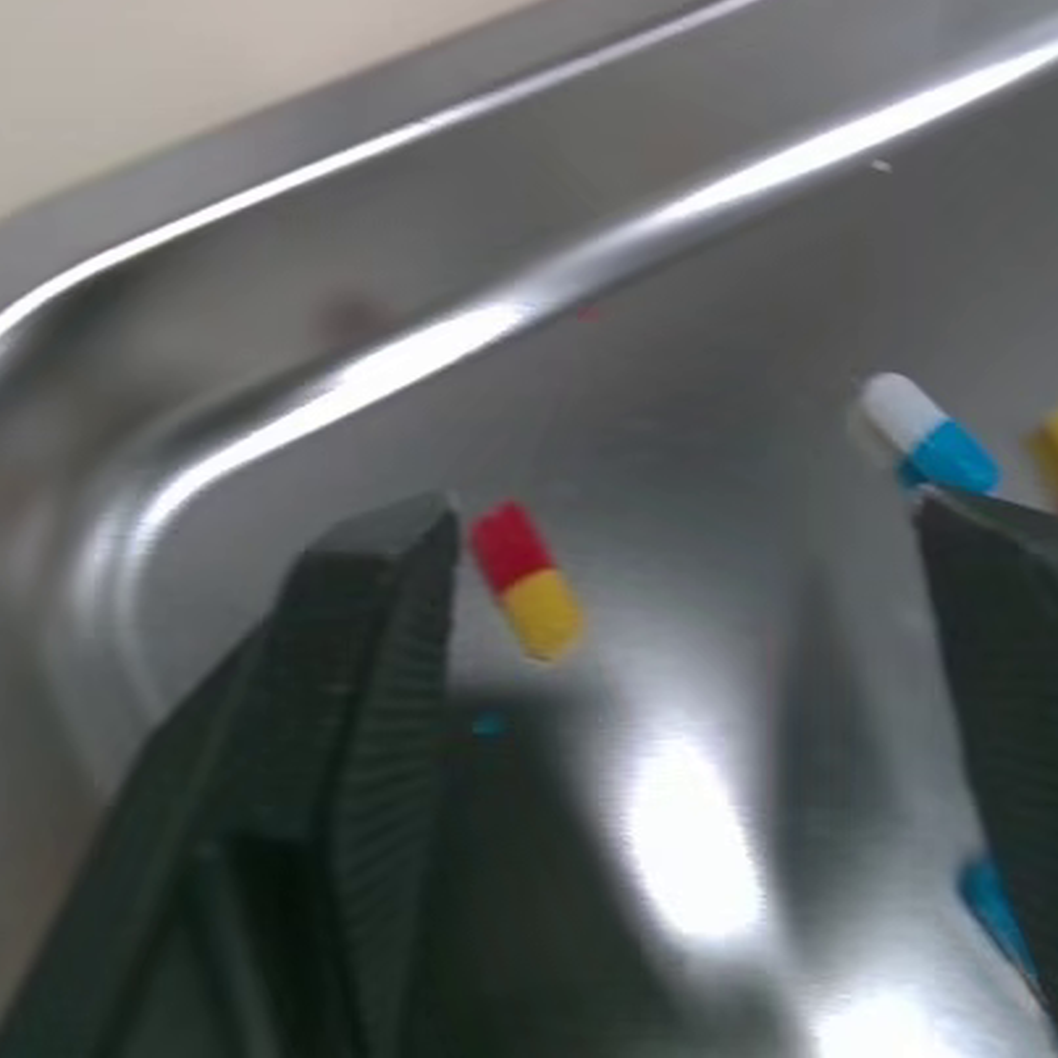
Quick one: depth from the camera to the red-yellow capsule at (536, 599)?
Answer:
4.7 inches
